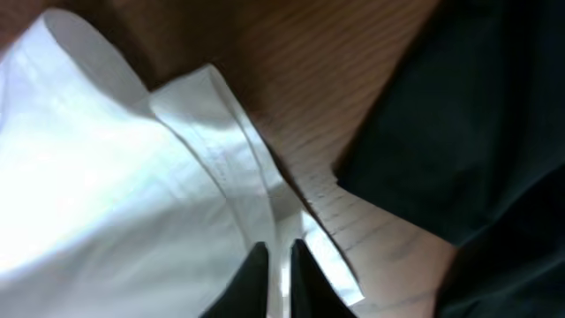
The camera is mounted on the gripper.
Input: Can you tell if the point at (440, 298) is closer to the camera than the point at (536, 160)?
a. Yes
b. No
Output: b
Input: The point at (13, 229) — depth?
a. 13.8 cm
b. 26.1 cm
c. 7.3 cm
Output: a
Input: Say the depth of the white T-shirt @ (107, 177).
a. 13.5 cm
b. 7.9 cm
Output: a
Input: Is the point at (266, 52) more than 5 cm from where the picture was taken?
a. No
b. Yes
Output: b
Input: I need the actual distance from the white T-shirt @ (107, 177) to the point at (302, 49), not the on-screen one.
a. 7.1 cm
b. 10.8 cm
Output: b
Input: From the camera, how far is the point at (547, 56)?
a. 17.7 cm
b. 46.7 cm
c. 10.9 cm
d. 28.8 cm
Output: c
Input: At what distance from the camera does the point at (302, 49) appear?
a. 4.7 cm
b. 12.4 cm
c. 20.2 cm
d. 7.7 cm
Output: b
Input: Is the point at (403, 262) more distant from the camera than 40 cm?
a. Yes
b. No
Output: b
